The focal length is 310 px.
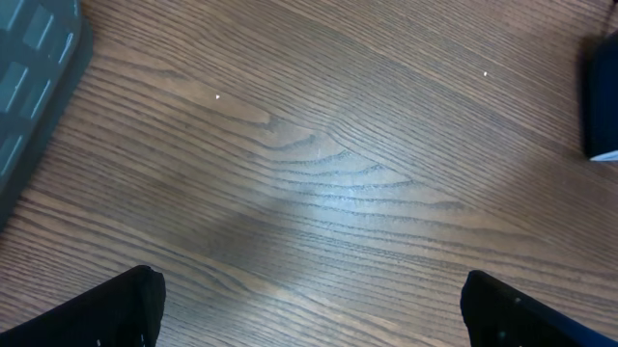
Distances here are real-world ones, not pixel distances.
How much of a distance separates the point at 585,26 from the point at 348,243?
323mm

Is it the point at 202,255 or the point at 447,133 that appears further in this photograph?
the point at 447,133

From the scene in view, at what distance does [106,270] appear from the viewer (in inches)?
9.07

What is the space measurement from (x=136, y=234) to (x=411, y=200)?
223 millimetres

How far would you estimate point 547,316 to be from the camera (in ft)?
0.216

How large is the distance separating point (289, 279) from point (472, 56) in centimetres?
25.9

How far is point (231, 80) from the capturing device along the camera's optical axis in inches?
9.92

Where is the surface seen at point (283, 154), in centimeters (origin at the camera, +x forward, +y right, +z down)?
(25.6, -2.2, -1.6)

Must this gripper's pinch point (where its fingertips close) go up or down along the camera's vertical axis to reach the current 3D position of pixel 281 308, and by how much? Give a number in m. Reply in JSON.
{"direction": "down", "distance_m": 0.074}

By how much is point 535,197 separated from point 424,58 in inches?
6.59

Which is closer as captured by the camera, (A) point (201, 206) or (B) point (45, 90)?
(B) point (45, 90)

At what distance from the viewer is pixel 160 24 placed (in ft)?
0.804

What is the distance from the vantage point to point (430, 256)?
27.3cm

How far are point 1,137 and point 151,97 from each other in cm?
9.4

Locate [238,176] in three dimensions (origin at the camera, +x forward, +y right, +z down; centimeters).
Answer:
(24.9, -5.7, 0.2)

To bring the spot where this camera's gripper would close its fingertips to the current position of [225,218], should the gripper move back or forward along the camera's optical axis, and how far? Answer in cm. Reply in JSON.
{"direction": "forward", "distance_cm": 15.1}

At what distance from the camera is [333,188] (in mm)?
262

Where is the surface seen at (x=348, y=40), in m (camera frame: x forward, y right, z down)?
(0.270, 0.032, -0.115)

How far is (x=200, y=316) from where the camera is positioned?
24.0cm

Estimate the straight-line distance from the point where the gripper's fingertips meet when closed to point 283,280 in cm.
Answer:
16.6

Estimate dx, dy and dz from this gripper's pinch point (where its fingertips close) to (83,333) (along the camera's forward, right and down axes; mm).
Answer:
(-29, -47, 0)

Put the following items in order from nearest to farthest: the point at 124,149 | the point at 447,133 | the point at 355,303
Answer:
the point at 124,149
the point at 355,303
the point at 447,133

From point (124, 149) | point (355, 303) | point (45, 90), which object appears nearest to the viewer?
point (45, 90)

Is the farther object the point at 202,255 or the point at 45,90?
the point at 202,255

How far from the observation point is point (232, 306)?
244 millimetres

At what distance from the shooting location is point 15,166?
0.620 feet

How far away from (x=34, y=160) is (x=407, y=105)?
11.53 inches
